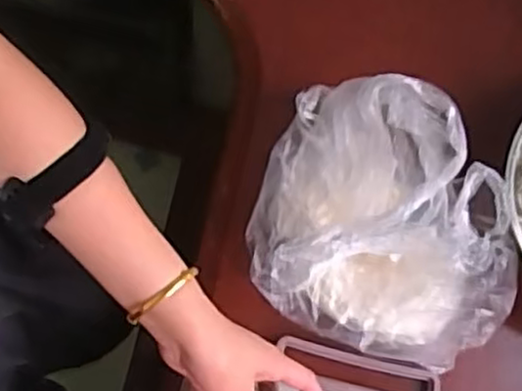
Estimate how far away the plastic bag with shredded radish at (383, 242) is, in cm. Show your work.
Opposite edges: (383, 73), (381, 357)
Real span ≈ 24.0 cm
Apparent span = sqrt((383 - 381)^2 + (357 - 73)^2) = 284 px
Focal length ≈ 700 px
Distance from the camera = focal length * real span / apparent span = 700 * 24.0 / 284 = 59.2 cm
